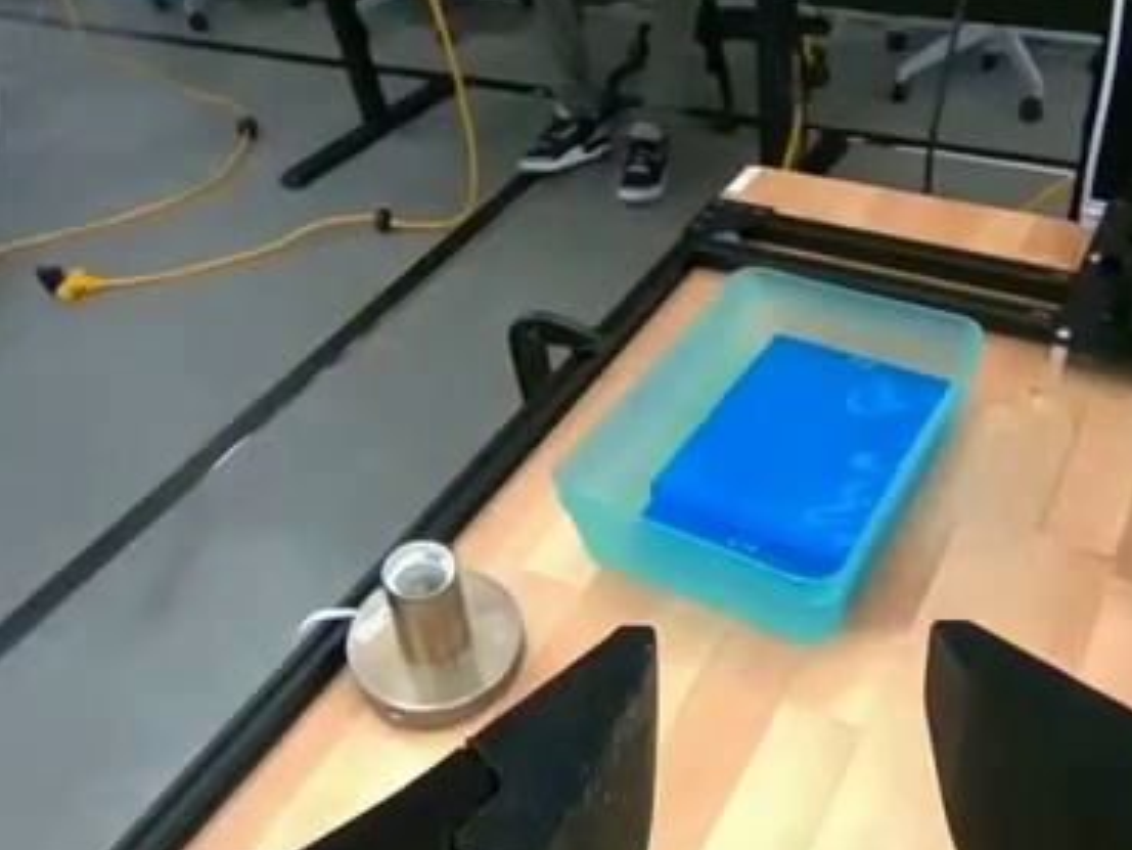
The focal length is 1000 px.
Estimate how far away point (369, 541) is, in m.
1.825
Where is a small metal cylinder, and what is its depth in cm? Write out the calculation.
Position in the image: (418, 572)
Endpoints: (412, 543), (442, 662)
Size in pixels = √((442 - 412)² + (662 - 543)²) = 123 px
Physical size ≈ 6.8 cm
Depth = focal length × physical size / size in pixels = 1000 × 6.8 / 123 = 55.3 cm
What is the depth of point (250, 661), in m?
1.652
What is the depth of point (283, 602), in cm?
173.3
